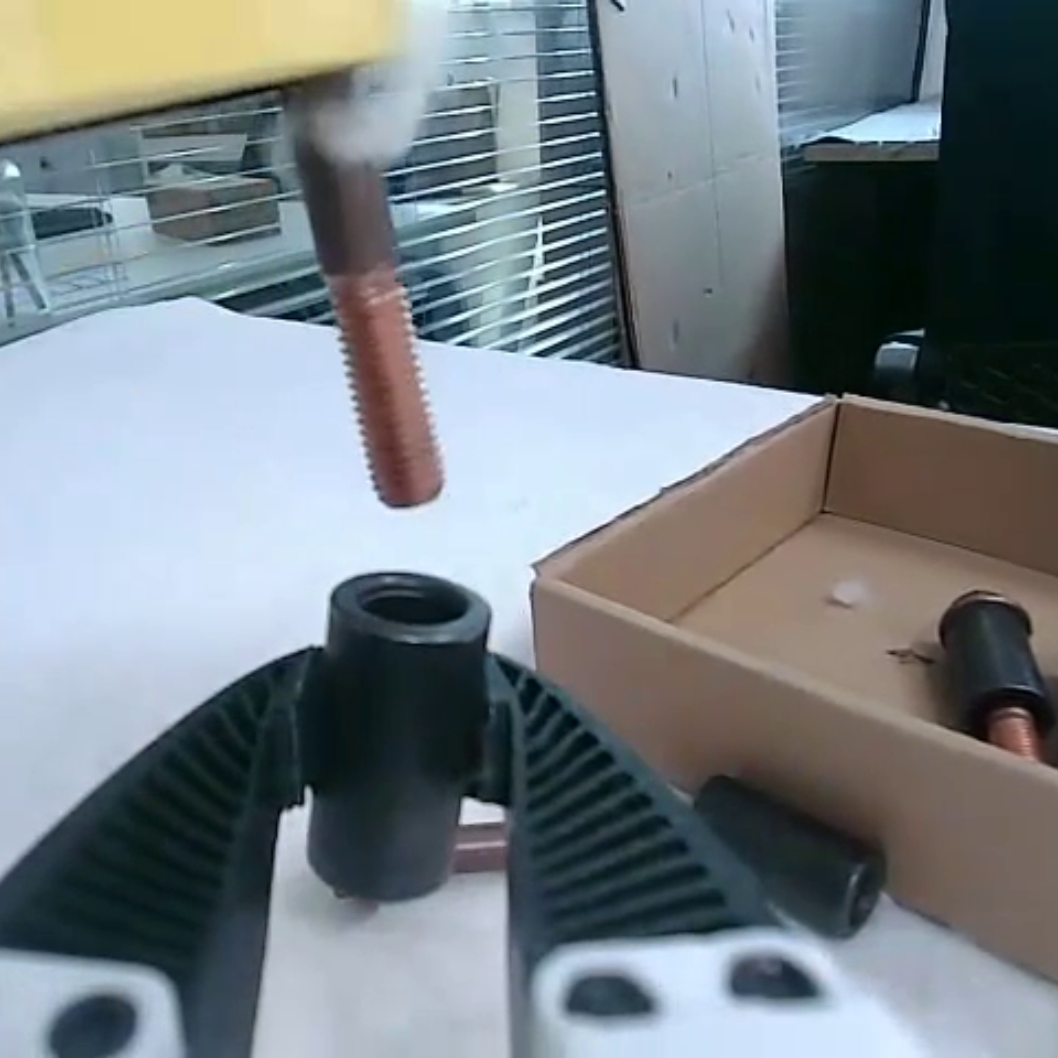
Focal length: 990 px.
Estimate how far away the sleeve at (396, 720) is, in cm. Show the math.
Physical span ≈ 4.1 cm
Edge pixels: (385, 899), (406, 573)
Span in the image = √((406 − 385)² + (899 − 573)²) = 327 px
Depth = focal length × physical span ÷ span in the image = 990 × 4.1 ÷ 327 = 12.4 cm
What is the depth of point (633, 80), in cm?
148.9
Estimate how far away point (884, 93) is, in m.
2.151
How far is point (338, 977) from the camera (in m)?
0.201
